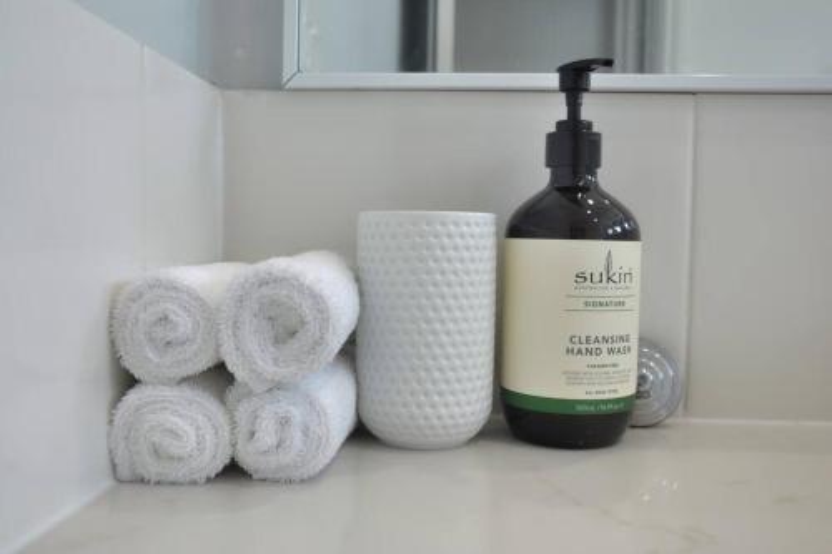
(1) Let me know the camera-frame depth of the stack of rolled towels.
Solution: about 53.1 centimeters
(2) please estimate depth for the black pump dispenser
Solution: about 60.7 centimeters
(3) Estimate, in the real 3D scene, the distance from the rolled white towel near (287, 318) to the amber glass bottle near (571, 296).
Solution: about 15.4 centimeters
